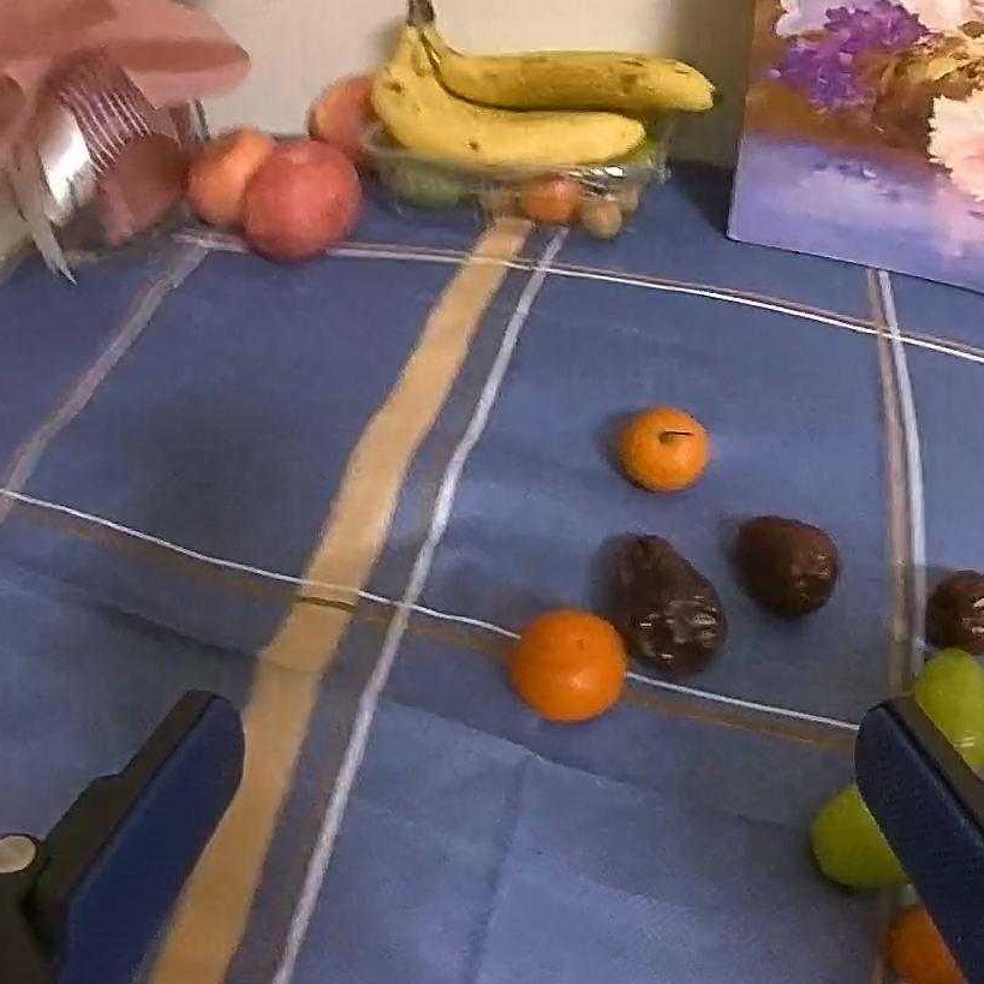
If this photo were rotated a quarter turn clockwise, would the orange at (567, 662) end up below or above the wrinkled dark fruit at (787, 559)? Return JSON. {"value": "above"}
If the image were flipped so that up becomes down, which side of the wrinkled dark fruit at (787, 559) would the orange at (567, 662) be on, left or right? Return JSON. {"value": "left"}
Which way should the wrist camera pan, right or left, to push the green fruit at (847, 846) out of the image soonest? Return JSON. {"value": "left"}
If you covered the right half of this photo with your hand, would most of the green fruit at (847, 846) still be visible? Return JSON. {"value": "no"}
